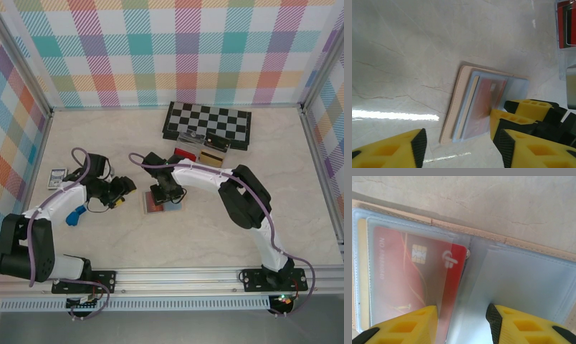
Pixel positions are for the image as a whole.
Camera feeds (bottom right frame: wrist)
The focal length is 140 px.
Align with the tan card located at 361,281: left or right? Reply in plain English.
To grasp the tan card located at 361,281, the jaws have to slide left.
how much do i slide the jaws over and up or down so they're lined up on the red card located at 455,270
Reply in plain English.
The lateral and vertical move bringing the gripper in line with the red card located at 455,270 is 0.6 cm left and 3.1 cm up.
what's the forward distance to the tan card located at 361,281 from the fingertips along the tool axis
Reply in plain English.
The approach-axis offset between the TCP and the tan card located at 361,281 is 1.0 cm.
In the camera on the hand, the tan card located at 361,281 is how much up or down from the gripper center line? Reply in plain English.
In tool coordinates, the vertical delta from the gripper's pointing axis to the tan card located at 361,281 is 1.8 cm up.
